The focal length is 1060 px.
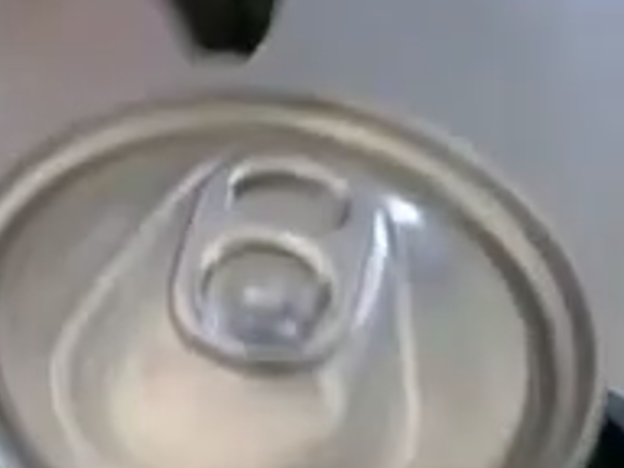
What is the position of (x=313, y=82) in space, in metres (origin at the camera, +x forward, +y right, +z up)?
(0.310, -0.001, 0.043)

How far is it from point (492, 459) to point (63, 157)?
0.042 meters

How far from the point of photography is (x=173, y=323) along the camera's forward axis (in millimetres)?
81

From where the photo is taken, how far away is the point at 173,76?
11.92 inches

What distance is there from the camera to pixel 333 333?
3.29 inches

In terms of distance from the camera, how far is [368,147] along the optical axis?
0.095 meters

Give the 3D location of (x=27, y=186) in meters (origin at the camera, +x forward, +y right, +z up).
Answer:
(0.086, -0.024, 0.004)

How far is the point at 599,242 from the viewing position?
28.2 centimetres

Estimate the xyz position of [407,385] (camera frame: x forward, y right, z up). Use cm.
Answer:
(8.4, 0.7, -1.2)

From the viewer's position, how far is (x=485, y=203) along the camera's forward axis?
3.69 inches

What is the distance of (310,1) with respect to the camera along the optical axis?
33.7 centimetres

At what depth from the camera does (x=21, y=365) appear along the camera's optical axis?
0.078m

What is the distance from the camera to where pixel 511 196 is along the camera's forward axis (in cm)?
9.5
